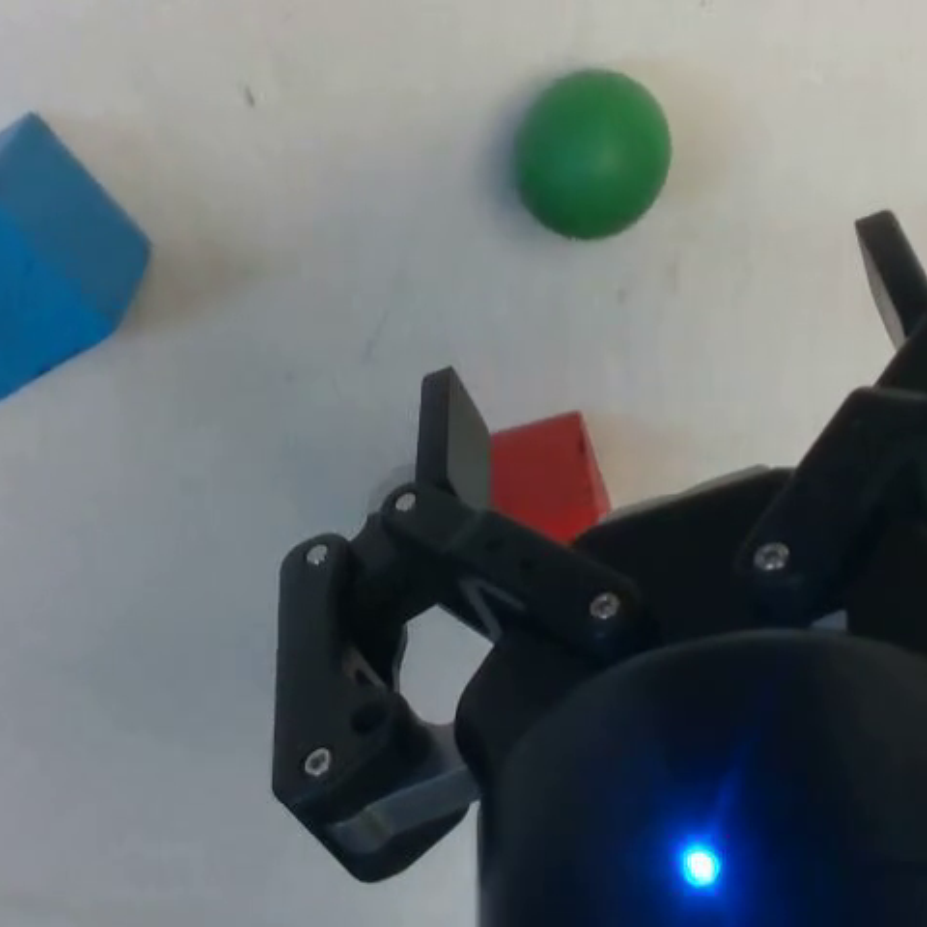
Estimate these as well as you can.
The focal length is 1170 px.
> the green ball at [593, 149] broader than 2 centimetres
yes
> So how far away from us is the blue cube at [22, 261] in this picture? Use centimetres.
Its depth is about 30 centimetres.
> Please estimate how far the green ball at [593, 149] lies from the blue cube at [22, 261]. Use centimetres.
I'd say 15 centimetres.
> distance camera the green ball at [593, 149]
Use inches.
Somewhere near 12 inches.
